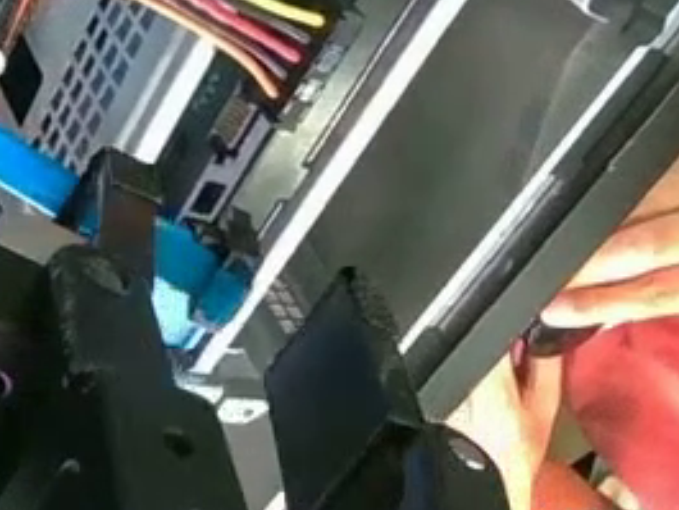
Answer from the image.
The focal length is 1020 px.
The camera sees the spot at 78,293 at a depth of 10.6 centimeters.
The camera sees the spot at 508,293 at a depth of 24.0 centimeters.
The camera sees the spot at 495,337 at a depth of 24.9 centimeters.
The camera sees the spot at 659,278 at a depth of 50.2 centimeters.
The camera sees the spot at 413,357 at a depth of 24.9 centimeters.
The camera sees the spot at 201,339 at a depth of 22.8 centimeters.
